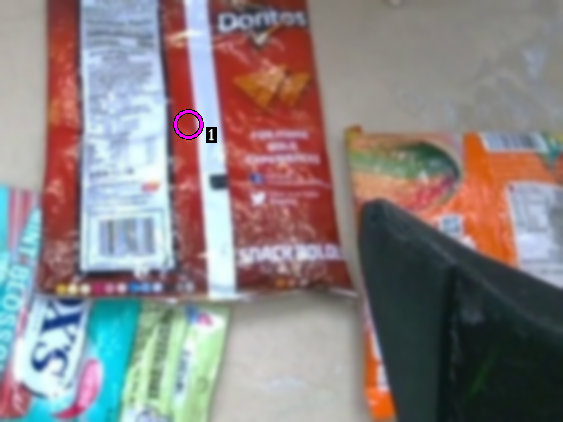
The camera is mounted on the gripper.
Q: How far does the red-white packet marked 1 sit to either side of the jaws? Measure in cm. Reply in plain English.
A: 0.5 cm right, more or less.
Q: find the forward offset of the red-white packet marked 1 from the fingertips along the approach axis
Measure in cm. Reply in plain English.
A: Something like 18.5 cm.
